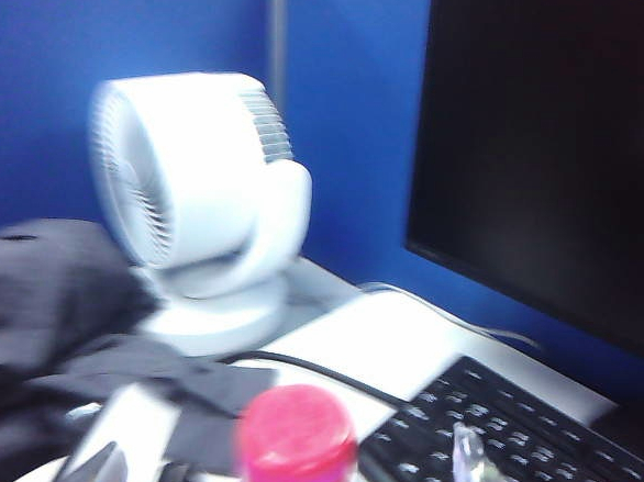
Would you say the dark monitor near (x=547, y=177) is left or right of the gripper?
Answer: Right.
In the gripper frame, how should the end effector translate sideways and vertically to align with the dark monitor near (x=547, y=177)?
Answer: Go 14.4 centimetres to the right and 5.1 centimetres down.
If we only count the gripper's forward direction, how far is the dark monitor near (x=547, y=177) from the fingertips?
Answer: The dark monitor near (x=547, y=177): 24.9 centimetres.
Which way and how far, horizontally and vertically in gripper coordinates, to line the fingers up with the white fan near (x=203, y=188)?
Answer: To center the white fan near (x=203, y=188) on the tool axis, the gripper moves 12.3 centimetres to the left and 11.5 centimetres down.
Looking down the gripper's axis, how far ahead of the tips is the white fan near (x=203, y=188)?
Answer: The white fan near (x=203, y=188) is 36.6 centimetres ahead.
